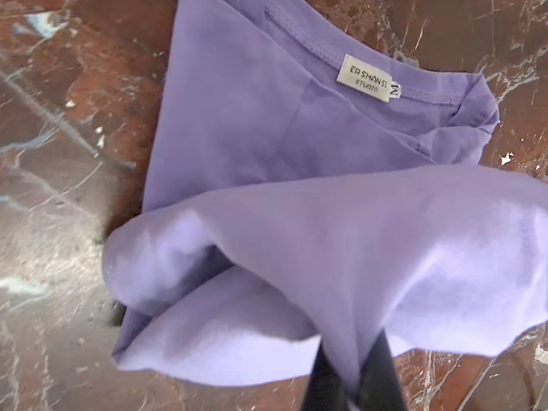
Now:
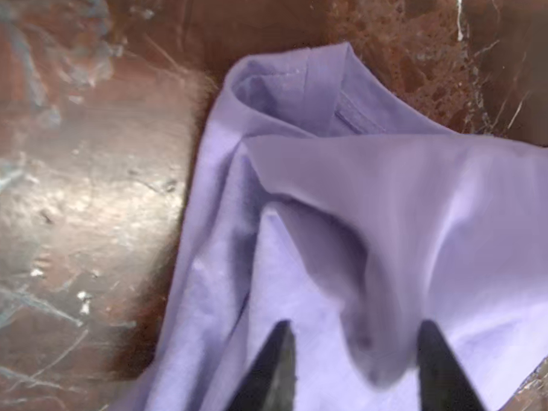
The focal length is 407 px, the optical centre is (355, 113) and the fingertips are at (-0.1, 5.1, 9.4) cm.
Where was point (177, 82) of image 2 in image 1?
out of view
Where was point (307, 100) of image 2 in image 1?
out of view
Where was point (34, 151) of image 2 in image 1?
[75, 10]
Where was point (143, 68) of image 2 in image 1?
out of view
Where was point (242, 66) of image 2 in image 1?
out of view
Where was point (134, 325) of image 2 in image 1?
[134, 166]
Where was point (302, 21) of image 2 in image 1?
out of view
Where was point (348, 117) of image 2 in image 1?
[276, 17]
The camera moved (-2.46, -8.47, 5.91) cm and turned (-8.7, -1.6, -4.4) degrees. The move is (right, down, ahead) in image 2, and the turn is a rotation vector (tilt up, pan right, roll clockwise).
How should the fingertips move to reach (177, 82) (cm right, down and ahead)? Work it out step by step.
Match in image 1: out of view, so can't triangulate
Estimated depth ≈ 11.8 cm
Right of the camera = (x − centre x) × depth ÷ focal length = (177 − 355) × 11.8 ÷ 407 = -5.2 cm
Down from the camera = (y − centre y) × depth ÷ focal length = (82 − 113) × 11.8 ÷ 407 = -0.9 cm
From the fingertips = (right, down, depth) − fingertips = (-5.2, -0.9, 11.8) − (-0.1, 5.1, 9.4) = (-5.1, -6.0, 2.4) cm
If I closed now, would that point be between the fingertips? no
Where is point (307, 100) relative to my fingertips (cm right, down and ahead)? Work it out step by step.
Match in image 1: out of view, so can't triangulate
Estimated depth ≈ 13.4 cm
Right of the camera = (x − centre x) × depth ÷ focal length = (307 − 355) × 13.4 ÷ 407 = -1.6 cm
Down from the camera = (y − centre y) × depth ÷ focal length = (100 − 113) × 13.4 ÷ 407 = -0.4 cm
From the fingertips = (right, down, depth) − fingertips = (-1.6, -0.4, 13.4) − (-0.1, 5.1, 9.4) = (-1.5, -5.5, 4.0) cm
If I closed now, would that point be between the fingertips? no
